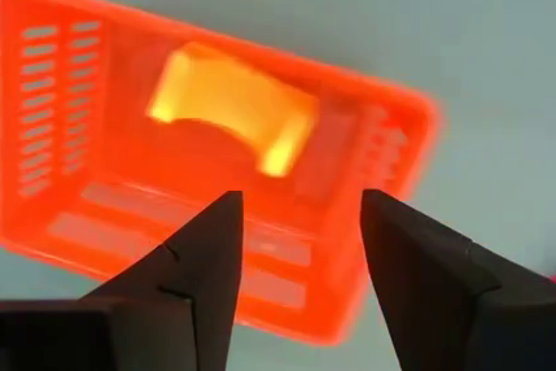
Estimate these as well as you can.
How far off is the orange tray located at (30, 117) from the fingertips in each gripper direction? Answer in a sentence.
I can touch the orange tray located at (30, 117) with my fingertips by moving 11.0 cm left, 0.5 cm up and 6.9 cm forward.
What lateral offset do the fingertips have to make up to be aligned with the yellow block located at (230, 107)? Answer in a sentence.
In the left-right direction, the yellow block located at (230, 107) is displaced from the claw by 2.9 cm left.
How far to go forward till I'm level with the yellow block located at (230, 107)? Answer in a sentence.
Along the gripper's pointing direction, the yellow block located at (230, 107) lies ahead of the fingertips by 7.9 cm.
